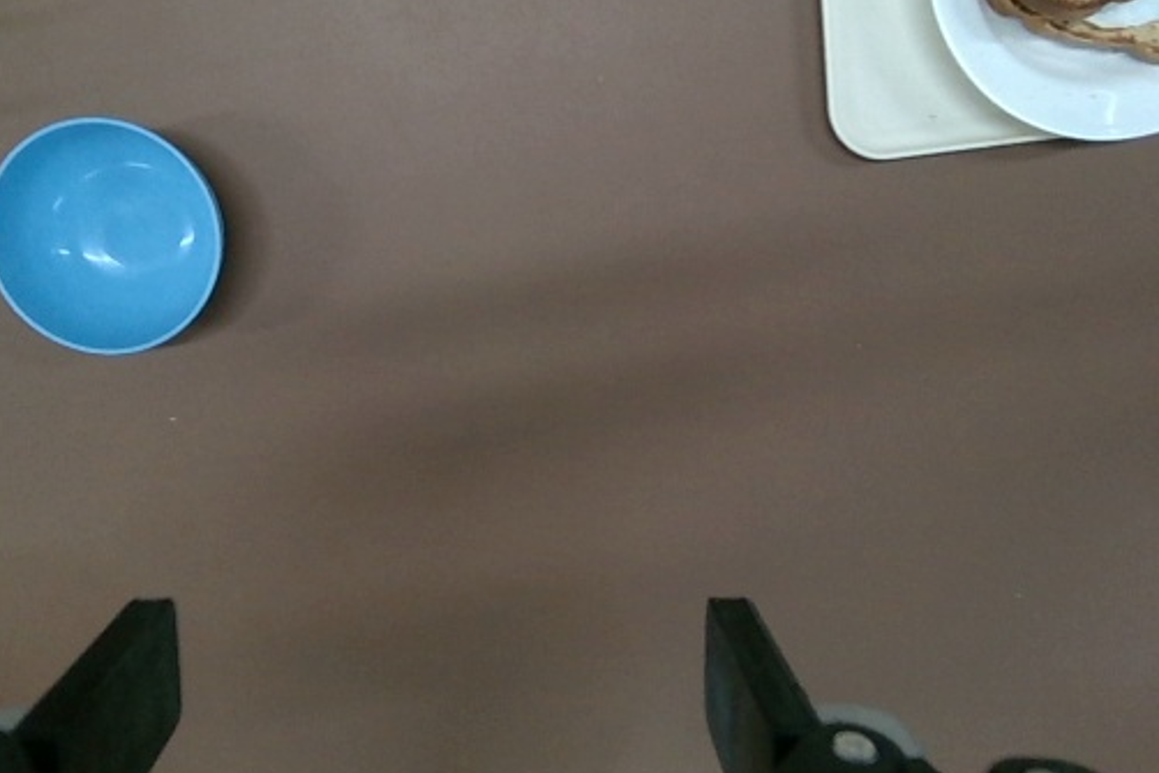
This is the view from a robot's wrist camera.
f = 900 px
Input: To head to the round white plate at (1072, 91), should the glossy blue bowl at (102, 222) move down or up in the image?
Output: up
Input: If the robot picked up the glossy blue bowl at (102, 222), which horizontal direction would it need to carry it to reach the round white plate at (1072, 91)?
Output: right
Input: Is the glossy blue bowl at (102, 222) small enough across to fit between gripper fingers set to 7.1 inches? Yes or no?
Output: yes
